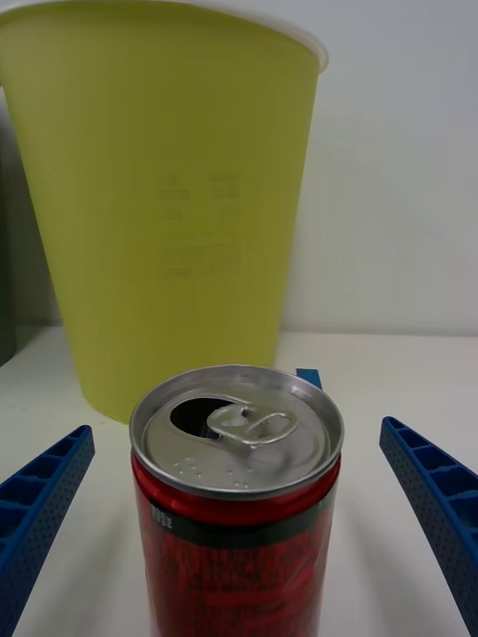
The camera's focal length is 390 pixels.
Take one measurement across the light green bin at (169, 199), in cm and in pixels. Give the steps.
Physical size ≈ 17.7 cm
Edge pixels: (38, 225), (305, 156)
Apparent size = sqrt((305 - 38)^2 + (225 - 156)^2) = 276 px
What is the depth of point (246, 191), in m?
0.219
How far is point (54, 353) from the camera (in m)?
0.366
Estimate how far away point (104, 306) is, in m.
0.236
